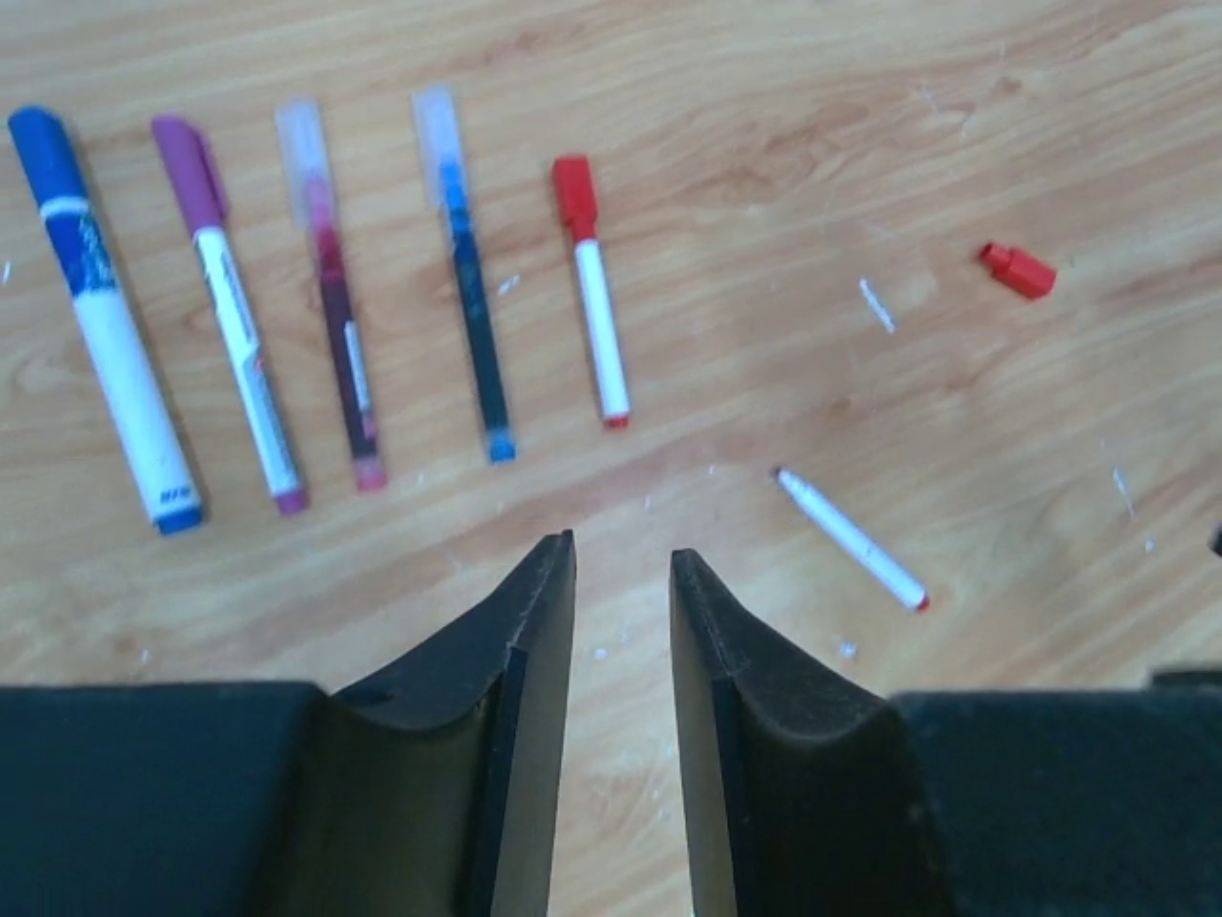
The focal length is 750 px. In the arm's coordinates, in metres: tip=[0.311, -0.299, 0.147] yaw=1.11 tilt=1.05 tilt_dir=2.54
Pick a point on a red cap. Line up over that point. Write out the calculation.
Red cap: at (569, 170)
Spot straight below the gripper: (542, 569)
Gap right in the image ≈ 0.004 m
Gap up in the image ≈ 0.148 m
Image right, in the arm's axes = (cos(yaw), sin(yaw)) = (cos(1.11), sin(1.11)) = (0.445, 0.896)
Image up, in the arm's axes = (-sin(yaw), cos(yaw)) = (-0.896, 0.445)
Move = gap right · image right + gap up · image up = 0.004 · (0.445, 0.896) + 0.148 · (-0.896, 0.445) = (-0.131, 0.069) m
New position = tip + move = (0.311, -0.299) + (-0.131, 0.069) = (0.180, -0.230) m
Length of the move = √((-0.131)² + 0.069²) = 0.148 m
Lined up before moving (within 0.02 m)? 0.148 ≥ 0.02, so no
